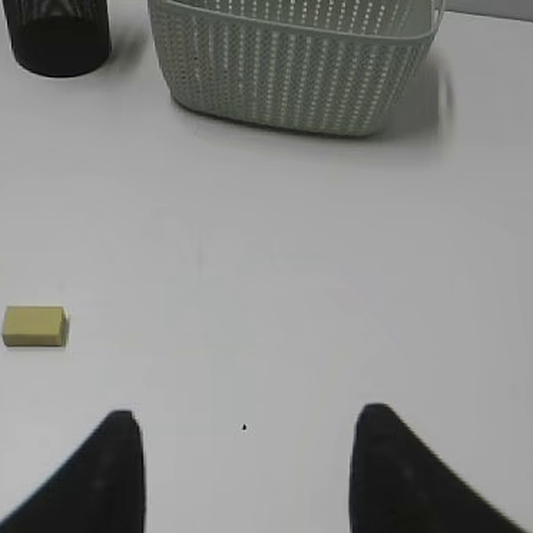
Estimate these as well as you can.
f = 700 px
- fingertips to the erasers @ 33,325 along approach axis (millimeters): 253
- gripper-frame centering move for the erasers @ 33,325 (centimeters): left: 11.6, down: 9.1
